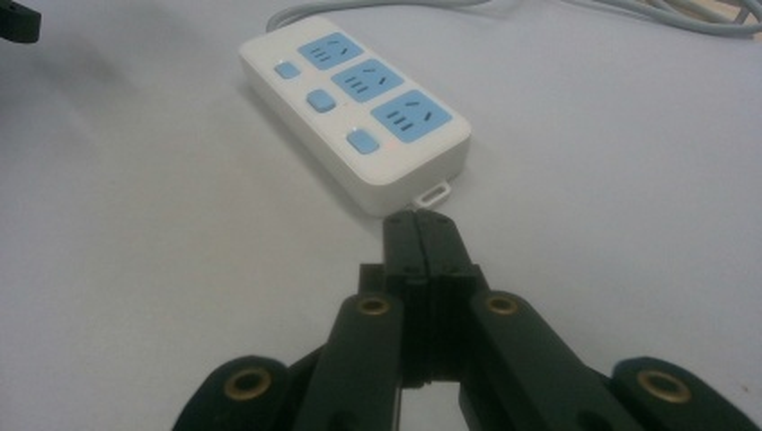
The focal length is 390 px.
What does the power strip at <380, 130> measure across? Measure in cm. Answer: about 7.4 cm
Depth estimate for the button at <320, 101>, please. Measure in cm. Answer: about 22.5 cm
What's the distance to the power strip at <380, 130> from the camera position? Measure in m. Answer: about 0.212 m
